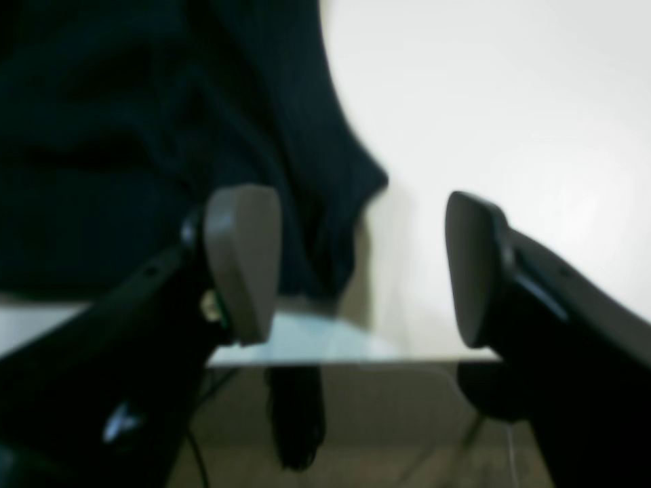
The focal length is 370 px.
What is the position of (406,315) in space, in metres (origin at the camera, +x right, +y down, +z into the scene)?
(0.037, 0.033, 0.167)

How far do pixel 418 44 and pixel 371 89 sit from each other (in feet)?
0.087

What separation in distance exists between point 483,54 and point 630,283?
0.117 m

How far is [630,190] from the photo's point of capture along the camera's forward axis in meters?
0.145

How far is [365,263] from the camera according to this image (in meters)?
0.168

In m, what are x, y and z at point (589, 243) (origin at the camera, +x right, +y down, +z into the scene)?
(0.114, 0.000, 0.149)

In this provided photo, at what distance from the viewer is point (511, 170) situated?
5.98 inches

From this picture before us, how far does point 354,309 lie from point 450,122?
0.093 meters

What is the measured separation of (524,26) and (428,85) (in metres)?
0.046

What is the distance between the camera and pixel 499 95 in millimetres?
150

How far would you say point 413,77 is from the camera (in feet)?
0.511

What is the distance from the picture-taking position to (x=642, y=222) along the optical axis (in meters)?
0.146

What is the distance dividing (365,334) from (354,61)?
0.399 feet

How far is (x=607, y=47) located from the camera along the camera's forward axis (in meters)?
0.143

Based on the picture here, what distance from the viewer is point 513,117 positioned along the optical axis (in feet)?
0.492

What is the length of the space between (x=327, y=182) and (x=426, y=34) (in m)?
0.075

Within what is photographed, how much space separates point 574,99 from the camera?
146mm

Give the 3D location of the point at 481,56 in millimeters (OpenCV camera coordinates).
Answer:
(66, -79, 150)
